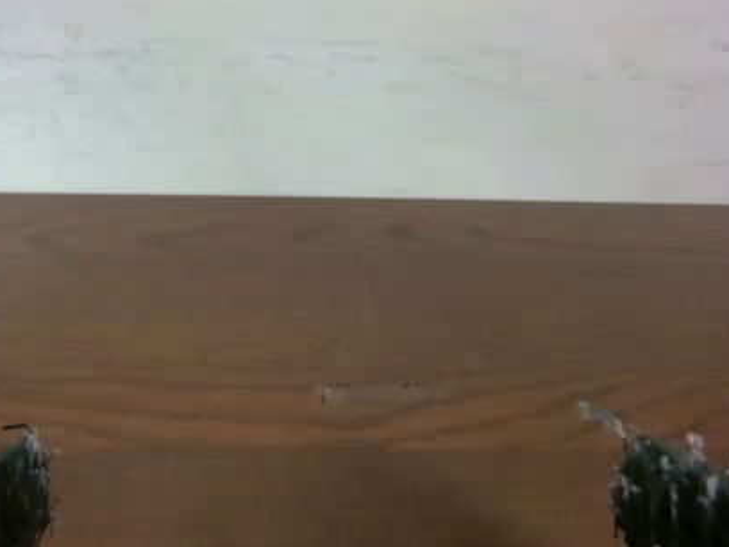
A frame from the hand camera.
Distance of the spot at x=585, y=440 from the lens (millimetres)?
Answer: It's about 342 millimetres away.
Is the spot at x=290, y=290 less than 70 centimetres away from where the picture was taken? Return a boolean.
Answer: True
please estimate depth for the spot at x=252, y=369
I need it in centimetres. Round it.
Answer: Depth: 37 centimetres.
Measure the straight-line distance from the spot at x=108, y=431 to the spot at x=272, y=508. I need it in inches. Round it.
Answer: 4 inches
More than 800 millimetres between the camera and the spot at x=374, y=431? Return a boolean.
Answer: False
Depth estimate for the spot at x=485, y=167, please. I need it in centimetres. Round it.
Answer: 62 centimetres, roughly.
